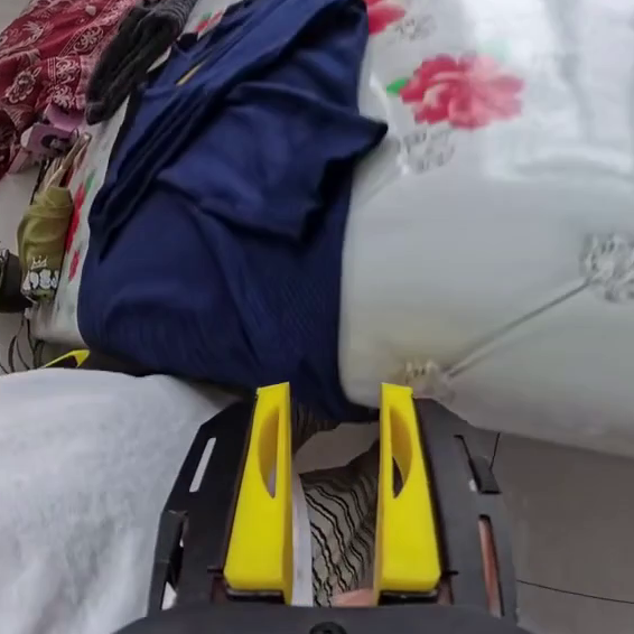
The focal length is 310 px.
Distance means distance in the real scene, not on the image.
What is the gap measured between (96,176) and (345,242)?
0.886 metres

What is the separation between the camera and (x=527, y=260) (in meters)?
0.165

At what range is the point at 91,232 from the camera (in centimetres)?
62.1

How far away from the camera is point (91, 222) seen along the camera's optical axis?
61.7 centimetres

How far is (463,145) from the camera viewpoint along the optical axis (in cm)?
19.8

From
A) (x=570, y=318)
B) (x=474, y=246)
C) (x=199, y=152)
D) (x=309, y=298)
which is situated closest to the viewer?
(x=570, y=318)

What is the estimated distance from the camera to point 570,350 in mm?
146

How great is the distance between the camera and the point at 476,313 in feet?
0.586

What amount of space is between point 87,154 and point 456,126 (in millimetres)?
1254

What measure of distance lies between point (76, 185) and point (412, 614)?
135.0 cm

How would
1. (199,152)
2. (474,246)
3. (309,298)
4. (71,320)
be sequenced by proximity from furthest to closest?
(71,320)
(199,152)
(309,298)
(474,246)

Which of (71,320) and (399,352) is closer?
(399,352)

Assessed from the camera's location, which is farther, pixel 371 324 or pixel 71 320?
pixel 71 320

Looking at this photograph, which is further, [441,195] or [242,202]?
[242,202]

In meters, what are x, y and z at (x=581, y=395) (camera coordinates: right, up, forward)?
(0.156, -0.036, 0.142)

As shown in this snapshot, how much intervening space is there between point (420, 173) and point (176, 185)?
311 mm

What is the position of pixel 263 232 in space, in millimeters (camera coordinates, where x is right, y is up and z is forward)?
(-45, 74, 272)

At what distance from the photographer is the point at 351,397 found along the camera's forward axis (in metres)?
0.245

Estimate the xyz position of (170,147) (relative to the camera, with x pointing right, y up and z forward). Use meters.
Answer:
(-0.212, 0.264, 0.420)

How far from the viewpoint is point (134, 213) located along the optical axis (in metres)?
0.479

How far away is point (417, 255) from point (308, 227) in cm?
9.0

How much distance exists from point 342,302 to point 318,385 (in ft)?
0.237

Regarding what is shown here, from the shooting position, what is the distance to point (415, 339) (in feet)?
0.659
